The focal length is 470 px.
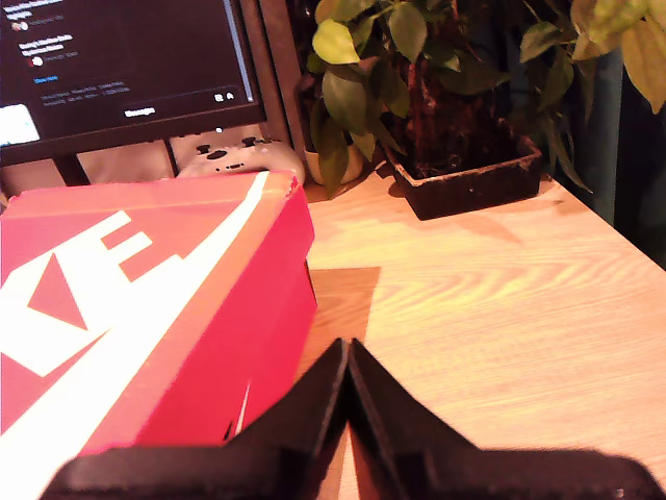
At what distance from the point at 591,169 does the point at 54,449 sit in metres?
0.566

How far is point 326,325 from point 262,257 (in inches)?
4.66

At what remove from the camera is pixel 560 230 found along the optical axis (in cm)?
38.7

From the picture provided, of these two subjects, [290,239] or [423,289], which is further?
[423,289]

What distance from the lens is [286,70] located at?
0.499m

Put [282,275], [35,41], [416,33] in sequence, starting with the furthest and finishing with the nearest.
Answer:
[35,41] → [416,33] → [282,275]

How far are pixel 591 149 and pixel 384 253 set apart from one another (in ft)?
0.961

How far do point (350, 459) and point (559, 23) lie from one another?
1.125ft

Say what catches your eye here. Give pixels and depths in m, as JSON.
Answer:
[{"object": "potted plant", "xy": [447, 115], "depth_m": 0.470}]

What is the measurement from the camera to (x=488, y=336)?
0.996 ft

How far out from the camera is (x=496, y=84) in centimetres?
41.6

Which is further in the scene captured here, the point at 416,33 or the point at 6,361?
the point at 416,33

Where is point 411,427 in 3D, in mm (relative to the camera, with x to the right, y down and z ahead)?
(13, 32, 84)

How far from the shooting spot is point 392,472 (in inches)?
2.87

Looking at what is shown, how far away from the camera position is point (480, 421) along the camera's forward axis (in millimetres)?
254

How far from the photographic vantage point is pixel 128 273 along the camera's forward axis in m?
0.234

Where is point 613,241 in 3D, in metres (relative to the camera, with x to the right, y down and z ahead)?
(0.209, -0.007, 0.363)

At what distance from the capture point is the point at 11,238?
0.293 metres
